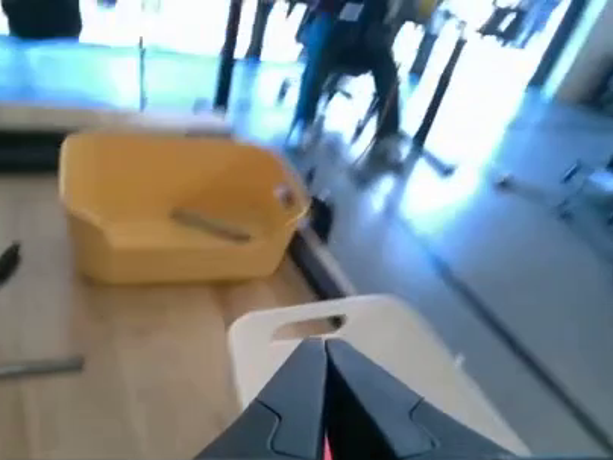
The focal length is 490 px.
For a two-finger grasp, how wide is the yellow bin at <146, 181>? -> roughly 0.198 m
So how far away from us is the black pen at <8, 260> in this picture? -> roughly 0.405 m
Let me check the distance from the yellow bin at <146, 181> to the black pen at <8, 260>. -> roughly 0.147 m
